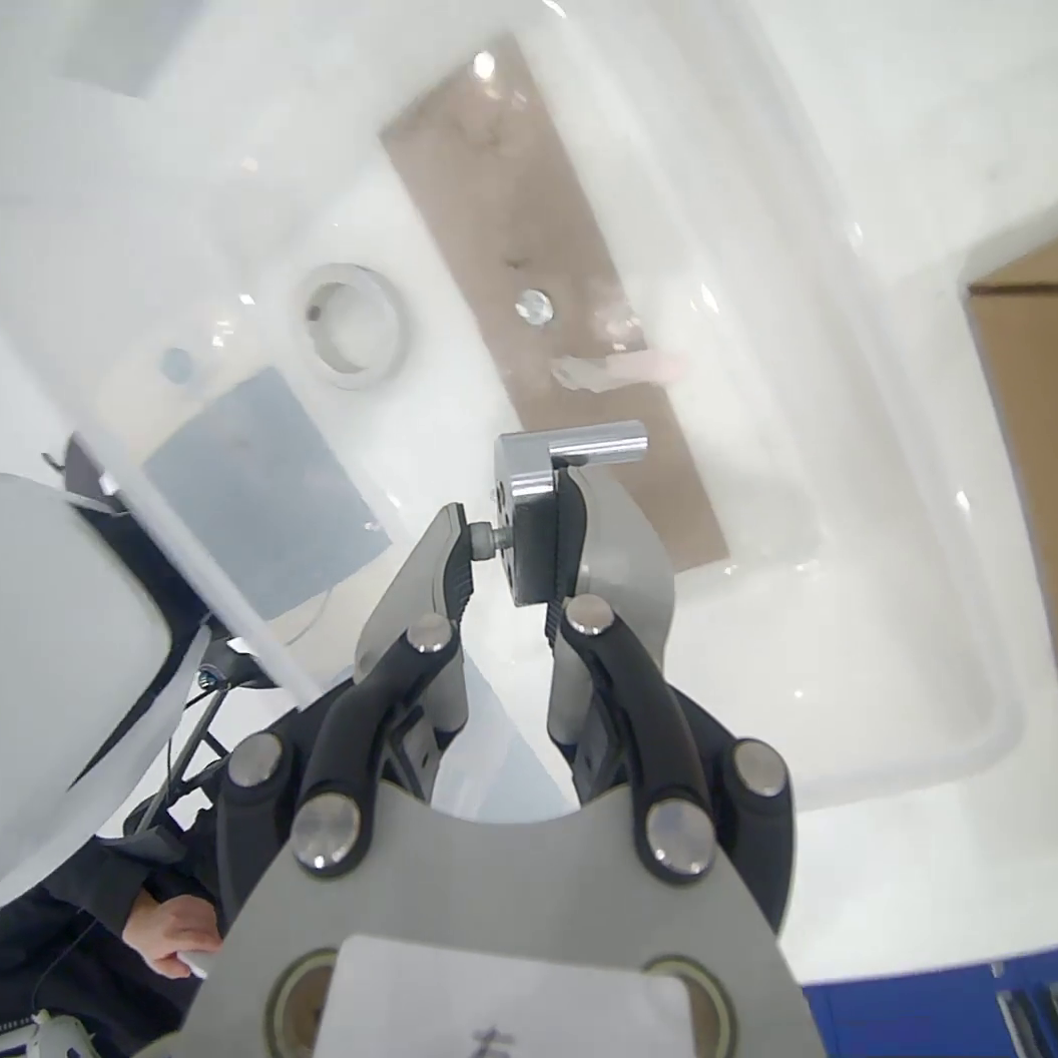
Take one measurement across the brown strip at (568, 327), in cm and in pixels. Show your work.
Real span ~ 21.9 cm
Edges: (441, 84), (694, 567)
Span in the image = sqrt((694 - 441)**2 + (567 - 84)**2) = 545 px
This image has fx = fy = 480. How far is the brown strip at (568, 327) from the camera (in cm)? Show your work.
Depth = focal length * real span / span in the image = 480 * 21.9 / 545 = 19.3 cm
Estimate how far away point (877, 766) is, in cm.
24.2
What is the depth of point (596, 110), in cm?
16.1
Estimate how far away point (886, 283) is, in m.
0.16
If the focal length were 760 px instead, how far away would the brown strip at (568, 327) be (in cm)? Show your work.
Depth = focal length * real span / span in the image = 760 * 21.9 / 545 = 30.5 cm
